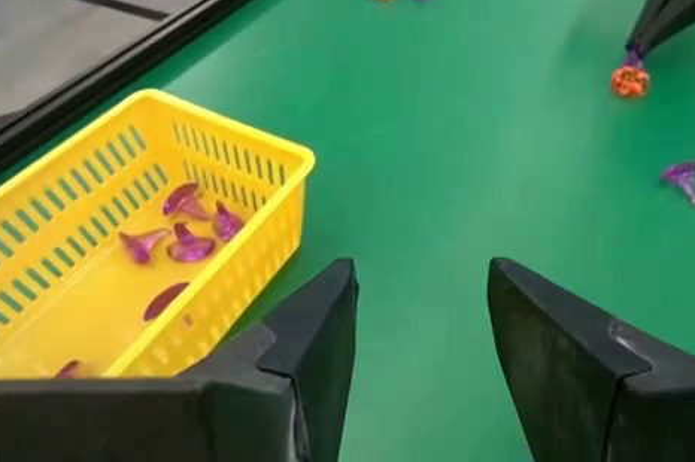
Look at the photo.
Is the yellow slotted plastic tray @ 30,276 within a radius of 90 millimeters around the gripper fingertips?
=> No.
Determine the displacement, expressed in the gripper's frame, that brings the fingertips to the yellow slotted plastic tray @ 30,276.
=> 169 millimeters left; 53 millimeters down; 97 millimeters forward.
